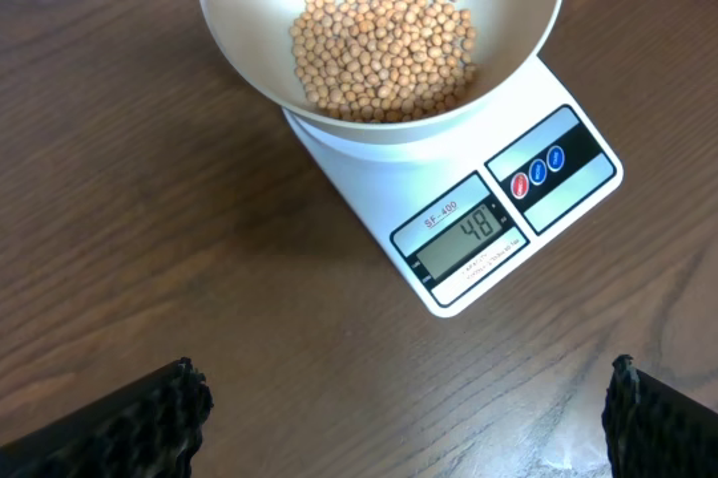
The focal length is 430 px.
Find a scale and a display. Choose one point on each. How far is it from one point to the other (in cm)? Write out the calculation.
Scale: at (476, 191), depth ≈ 26.1 cm
Display: at (476, 227), depth ≈ 25.9 cm
Gap in the image plane ≈ 2.2 cm
Depth gap = 26.1 - 25.9 = 0.2 cm
Straight-line distance = sqrt(gap in the image plane^2 + depth gap^2) = sqrt(2.2^2 + 0.2^2) = 2.2 cm
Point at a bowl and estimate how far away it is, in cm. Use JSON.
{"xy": [249, 24], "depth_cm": 22.4}
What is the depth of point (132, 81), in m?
0.289
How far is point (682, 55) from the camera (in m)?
0.299
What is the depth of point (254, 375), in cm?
25.9
